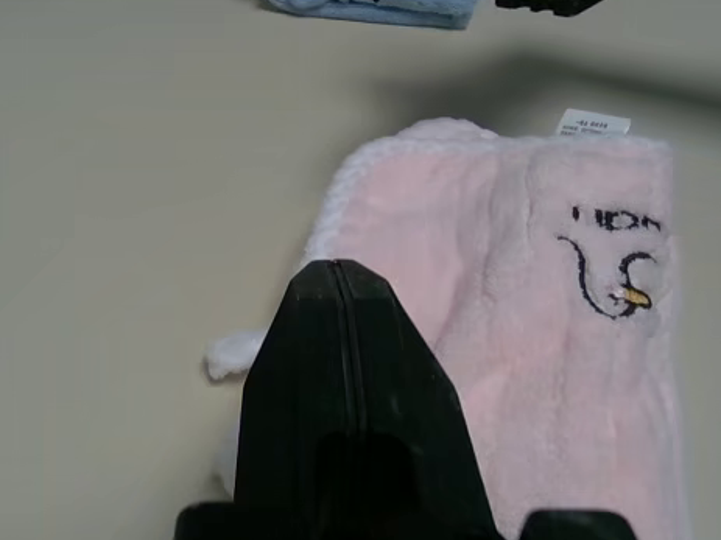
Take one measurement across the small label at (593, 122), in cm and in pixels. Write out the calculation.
Physical size ≈ 3.9 cm
Opposite edges: (559, 122), (629, 122)
Apparent size = 629 - 559 = 70 px
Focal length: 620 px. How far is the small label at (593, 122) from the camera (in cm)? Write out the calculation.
Distance = focal length × physical size / apparent size = 620 × 3.9 / 70 = 34.5 cm
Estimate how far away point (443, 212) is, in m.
0.224
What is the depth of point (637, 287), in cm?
17.9
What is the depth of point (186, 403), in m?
0.200
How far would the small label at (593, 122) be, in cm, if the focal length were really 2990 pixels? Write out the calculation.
Distance = focal length × physical size / apparent size = 2990 × 3.9 / 70 = 166.6 cm
